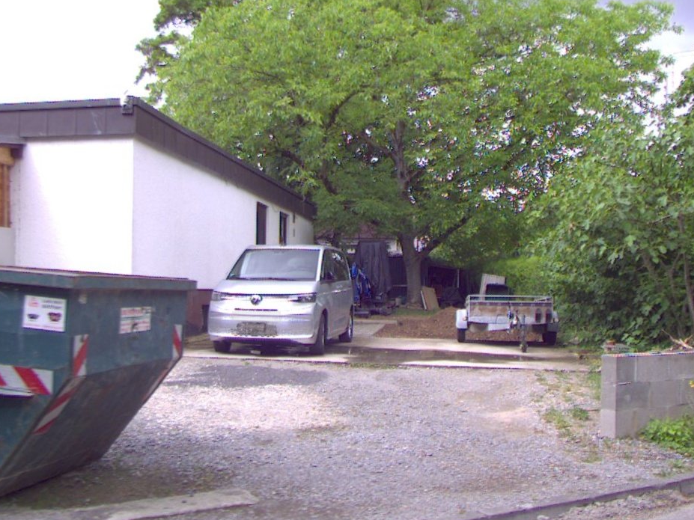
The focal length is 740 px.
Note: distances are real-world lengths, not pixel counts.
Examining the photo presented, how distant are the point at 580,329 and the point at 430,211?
355 inches

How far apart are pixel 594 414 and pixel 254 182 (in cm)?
1276

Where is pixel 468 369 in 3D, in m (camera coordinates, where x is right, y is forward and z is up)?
(1.68, 10.32, -1.48)

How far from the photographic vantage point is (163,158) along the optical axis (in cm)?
1321

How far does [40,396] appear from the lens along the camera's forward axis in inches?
167

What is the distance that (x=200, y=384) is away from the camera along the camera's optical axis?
9.15m

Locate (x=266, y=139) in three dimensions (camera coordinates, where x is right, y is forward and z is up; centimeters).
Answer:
(-289, 2615, 408)

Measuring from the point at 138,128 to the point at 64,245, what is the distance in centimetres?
220

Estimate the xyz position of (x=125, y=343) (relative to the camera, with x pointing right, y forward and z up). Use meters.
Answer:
(-1.54, 5.01, -0.56)

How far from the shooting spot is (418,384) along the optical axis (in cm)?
953

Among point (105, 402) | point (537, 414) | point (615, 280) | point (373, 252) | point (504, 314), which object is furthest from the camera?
point (373, 252)

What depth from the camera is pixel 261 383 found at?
932 centimetres

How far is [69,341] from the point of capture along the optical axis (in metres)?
4.42

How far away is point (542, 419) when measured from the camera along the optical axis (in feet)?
25.4

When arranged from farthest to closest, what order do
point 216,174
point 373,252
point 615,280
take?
1. point 373,252
2. point 216,174
3. point 615,280

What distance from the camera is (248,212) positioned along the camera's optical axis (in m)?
18.5

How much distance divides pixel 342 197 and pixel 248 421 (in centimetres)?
1803

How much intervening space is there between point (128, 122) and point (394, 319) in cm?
1073

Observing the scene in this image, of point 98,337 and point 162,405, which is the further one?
point 162,405

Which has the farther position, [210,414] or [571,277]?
[571,277]

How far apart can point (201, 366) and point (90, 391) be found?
5566mm

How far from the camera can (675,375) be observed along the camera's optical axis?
299 inches

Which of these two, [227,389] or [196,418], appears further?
[227,389]
